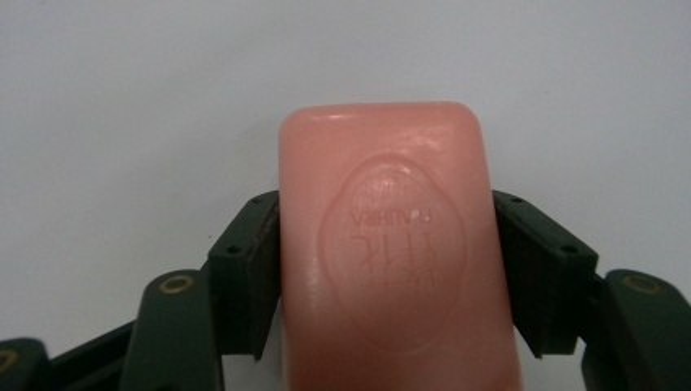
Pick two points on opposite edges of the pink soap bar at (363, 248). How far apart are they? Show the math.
Real size ≈ 4.7 cm
Endpoints: (282, 251), (497, 245)
Size in the image = sqrt((497 - 282)^2 + (251 - 245)^2) = 215 px
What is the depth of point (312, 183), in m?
0.077
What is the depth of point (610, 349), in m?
0.060
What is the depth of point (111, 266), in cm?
10.6
